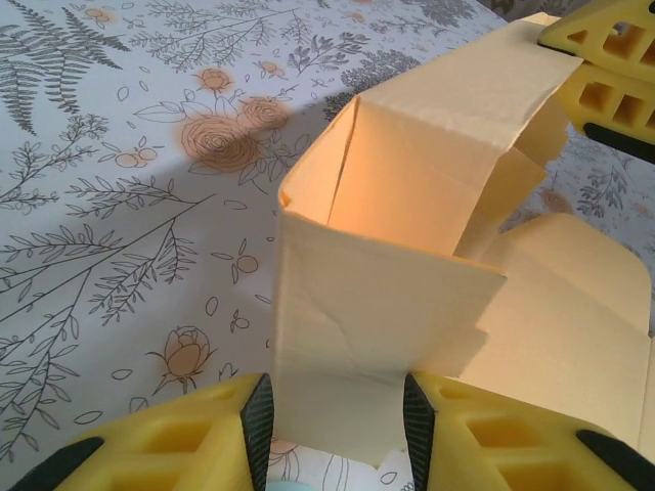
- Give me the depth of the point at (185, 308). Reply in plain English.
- The depth is 15.7 cm.
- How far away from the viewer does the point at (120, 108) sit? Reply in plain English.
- The camera is 20.5 cm from the point at (120, 108).
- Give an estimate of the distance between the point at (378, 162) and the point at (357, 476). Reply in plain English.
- It comes to 11.2 cm.
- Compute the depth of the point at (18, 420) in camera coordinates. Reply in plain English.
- Maybe 12.0 cm.
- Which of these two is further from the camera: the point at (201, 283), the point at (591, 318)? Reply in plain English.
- I'd go with the point at (591, 318).
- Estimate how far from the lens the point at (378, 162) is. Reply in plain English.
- Estimated at 10.1 cm.
